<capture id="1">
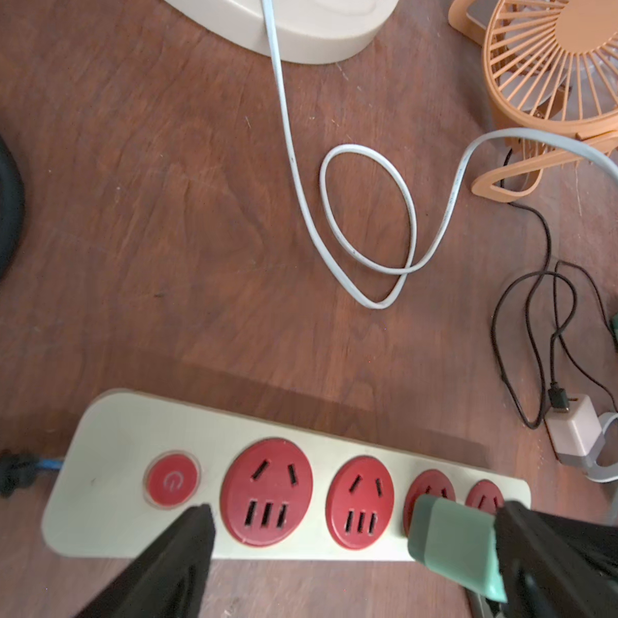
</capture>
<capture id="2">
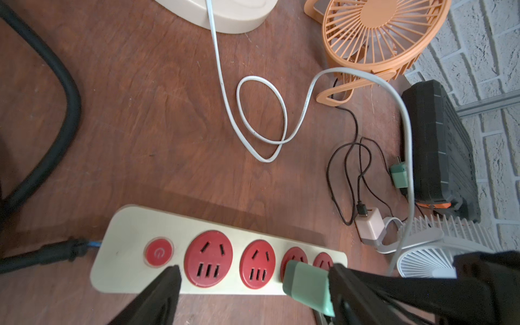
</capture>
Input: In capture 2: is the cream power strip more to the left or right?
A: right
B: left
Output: B
